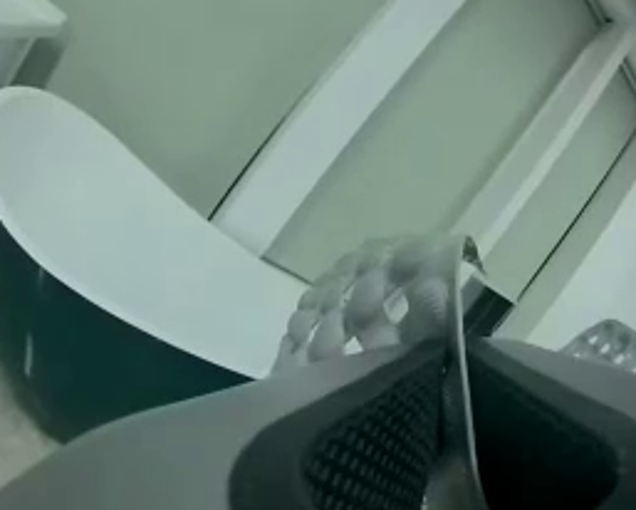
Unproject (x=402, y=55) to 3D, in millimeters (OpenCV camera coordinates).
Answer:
(286, -741, 1247)

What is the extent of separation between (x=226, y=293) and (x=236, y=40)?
91.4 cm

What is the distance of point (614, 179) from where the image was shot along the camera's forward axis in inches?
75.74

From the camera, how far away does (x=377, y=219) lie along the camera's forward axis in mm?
1750

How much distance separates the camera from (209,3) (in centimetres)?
118.6

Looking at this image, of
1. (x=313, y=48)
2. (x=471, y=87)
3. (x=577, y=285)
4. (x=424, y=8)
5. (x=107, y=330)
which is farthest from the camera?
(x=577, y=285)

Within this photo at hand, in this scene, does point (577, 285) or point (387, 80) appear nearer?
point (387, 80)

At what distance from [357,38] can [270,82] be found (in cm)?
37.4

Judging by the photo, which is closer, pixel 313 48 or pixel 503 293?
pixel 313 48

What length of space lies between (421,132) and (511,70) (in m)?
0.576

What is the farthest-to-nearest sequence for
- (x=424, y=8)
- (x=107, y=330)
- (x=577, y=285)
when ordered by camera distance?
(x=577, y=285) > (x=424, y=8) > (x=107, y=330)

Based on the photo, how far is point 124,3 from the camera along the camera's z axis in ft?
3.737

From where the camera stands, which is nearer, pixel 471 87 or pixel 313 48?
pixel 313 48

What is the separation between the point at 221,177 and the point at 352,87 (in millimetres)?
625

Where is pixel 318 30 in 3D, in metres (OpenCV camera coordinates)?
(-0.042, -0.840, 1.288)

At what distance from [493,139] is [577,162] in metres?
0.742

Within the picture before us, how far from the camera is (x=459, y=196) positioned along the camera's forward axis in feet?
5.837

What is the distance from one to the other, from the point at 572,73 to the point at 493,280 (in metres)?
1.340

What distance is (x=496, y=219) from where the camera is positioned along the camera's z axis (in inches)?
65.28

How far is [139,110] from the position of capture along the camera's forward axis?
133.3 centimetres

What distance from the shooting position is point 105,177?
1184 mm

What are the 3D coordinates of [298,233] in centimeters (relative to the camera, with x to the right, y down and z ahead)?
(-8.8, -9.1, 171.3)

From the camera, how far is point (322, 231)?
172.7 centimetres
